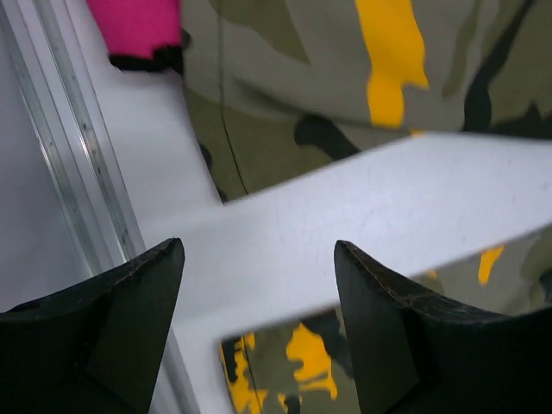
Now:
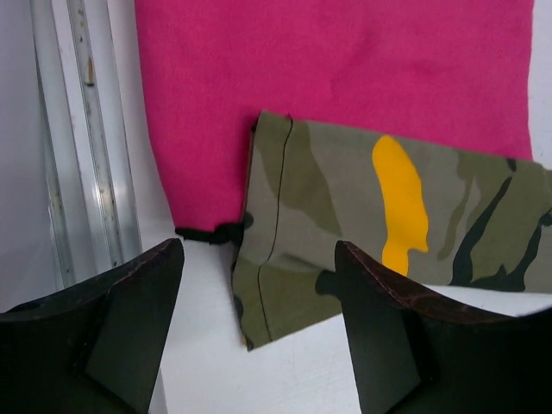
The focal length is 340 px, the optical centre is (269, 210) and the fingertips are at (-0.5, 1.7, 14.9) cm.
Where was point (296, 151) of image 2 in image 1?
out of view
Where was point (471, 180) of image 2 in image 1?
out of view
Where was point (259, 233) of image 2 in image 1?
[202, 56]
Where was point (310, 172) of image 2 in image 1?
out of view
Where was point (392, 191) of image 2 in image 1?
[372, 3]
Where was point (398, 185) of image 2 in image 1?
out of view
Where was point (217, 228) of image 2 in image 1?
[154, 54]
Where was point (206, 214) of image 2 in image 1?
[139, 35]
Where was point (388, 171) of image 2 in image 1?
out of view
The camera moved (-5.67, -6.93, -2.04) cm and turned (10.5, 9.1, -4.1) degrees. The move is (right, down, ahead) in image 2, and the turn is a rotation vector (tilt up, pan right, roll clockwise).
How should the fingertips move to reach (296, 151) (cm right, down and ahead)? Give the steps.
Match in image 1: out of view, so can't triangulate
Estimated depth: about 21.8 cm
Right of the camera = (x - centre x) * depth / focal length = (296 - 269) * 21.8 / 340 = 1.7 cm
Down from the camera = (y - centre y) * depth / focal length = (151 - 210) * 21.8 / 340 = -3.8 cm
From the fingertips = (right, down, depth) - fingertips = (1.7, -3.8, 21.8) - (-0.5, 1.7, 14.9) = (2.2, -5.5, 6.9) cm
Is that point where the fingertips would close? no
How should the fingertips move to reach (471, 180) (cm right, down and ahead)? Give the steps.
Match in image 1: out of view, so can't triangulate
Estimated depth: about 27.3 cm
Right of the camera: about 16.4 cm
Down from the camera: about -2.4 cm
From the fingertips = (right, down, depth) - fingertips = (16.4, -2.4, 27.3) - (-0.5, 1.7, 14.9) = (16.9, -4.1, 12.4) cm
Is that point where the fingertips would close? no
